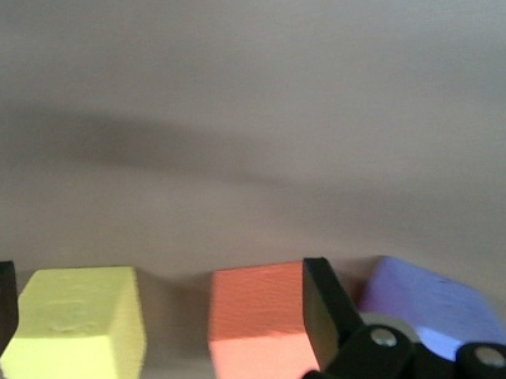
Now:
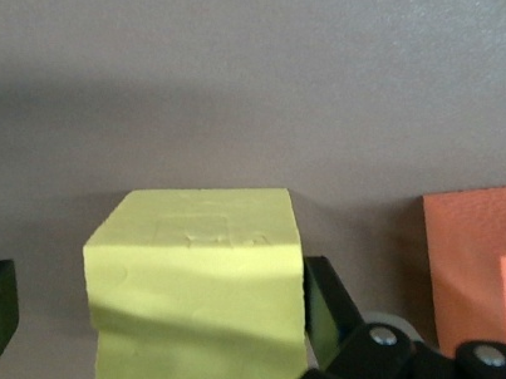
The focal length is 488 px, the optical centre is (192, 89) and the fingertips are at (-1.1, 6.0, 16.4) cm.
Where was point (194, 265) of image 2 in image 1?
[52, 347]
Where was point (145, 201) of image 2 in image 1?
[40, 285]
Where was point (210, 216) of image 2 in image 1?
[72, 303]
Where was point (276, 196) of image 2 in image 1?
[119, 279]
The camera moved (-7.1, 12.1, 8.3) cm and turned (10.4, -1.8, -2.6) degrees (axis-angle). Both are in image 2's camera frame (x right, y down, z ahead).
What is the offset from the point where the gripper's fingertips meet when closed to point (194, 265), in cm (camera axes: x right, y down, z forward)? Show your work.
Same point in image 1: (52, 347)
Lens distortion: small
Without the rotation = (52, 347) rotated by (-10.4, 1.8, 2.6) degrees = (37, 463)
Disparity in y = 463 - 265 = 198 px
Pixels from centre = 463 - 89 = 374 px
Depth = (focal length * move down - pixels from centre * move ahead) / disparity = (488 * 12.1 - 374 * 8.3) / 198 = (5904.8 - 3104.2) / 198 = 2800.6 / 198 = 14.1 cm
Right of the camera = (x - centre x) * depth / focal length = (194 - 192) * 14.1 / 488 = 0.1 cm
Down from the camera = (y - centre y) * depth / focal length = (265 - 89) * 14.1 / 488 = 5.1 cm
From the fingertips = (right, down, depth) - fingertips = (0.1, 5.1, 14.1) - (-1.1, 6.0, 16.4) = (1.2, -0.9, -2.3) cm
Between the fingers? maybe
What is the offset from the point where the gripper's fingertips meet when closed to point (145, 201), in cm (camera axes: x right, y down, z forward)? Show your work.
Same point in image 1: (40, 285)
Lens distortion: small
Without the rotation = (40, 285) rotated by (-10.4, 1.8, 2.6) degrees = (32, 387)
Disparity in y = 387 - 201 = 186 px
Pixels from centre = 387 - 89 = 298 px
Depth = (focal length * move down - pixels from centre * move ahead) / disparity = (488 * 12.1 - 298 * 8.3) / 186 = (5904.8 - 2473.4) / 186 = 3431.4 / 186 = 18.4 cm
Right of the camera = (x - centre x) * depth / focal length = (145 - 192) * 18.4 / 488 = -1.8 cm
Down from the camera = (y - centre y) * depth / focal length = (201 - 89) * 18.4 / 488 = 4.2 cm
From the fingertips = (right, down, depth) - fingertips = (-1.8, 4.2, 18.4) - (-1.1, 6.0, 16.4) = (-0.7, -1.8, 2.0) cm
Between the fingers? no
